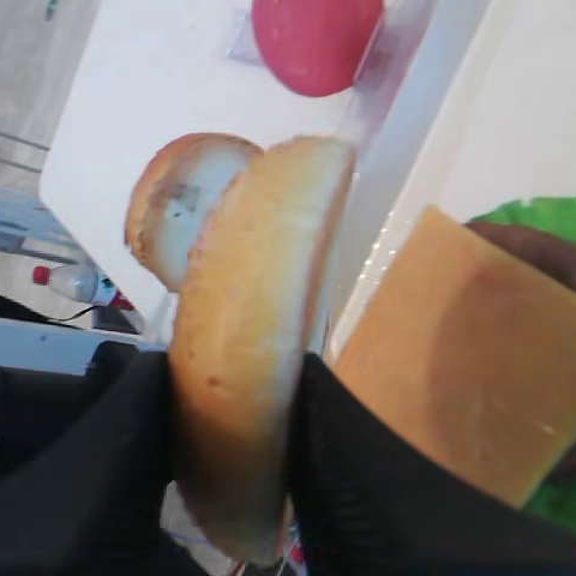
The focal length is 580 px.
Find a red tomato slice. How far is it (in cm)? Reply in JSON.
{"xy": [312, 41], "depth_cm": 28.6}
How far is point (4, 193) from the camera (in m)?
1.115
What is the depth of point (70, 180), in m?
0.606
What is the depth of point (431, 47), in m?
0.274
